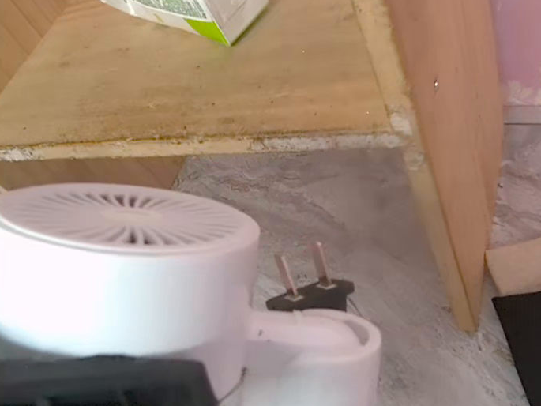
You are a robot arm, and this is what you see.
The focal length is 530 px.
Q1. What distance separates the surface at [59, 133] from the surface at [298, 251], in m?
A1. About 0.240 meters.

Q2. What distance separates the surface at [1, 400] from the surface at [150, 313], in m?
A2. About 0.030 meters.

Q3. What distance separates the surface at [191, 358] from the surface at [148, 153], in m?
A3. About 0.256 meters.

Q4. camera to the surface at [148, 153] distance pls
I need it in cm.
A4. Depth: 35.9 centimeters.

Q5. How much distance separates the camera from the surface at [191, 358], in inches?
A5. It's roughly 4.7 inches from the lens.

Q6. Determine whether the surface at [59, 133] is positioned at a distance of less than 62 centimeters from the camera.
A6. Yes.

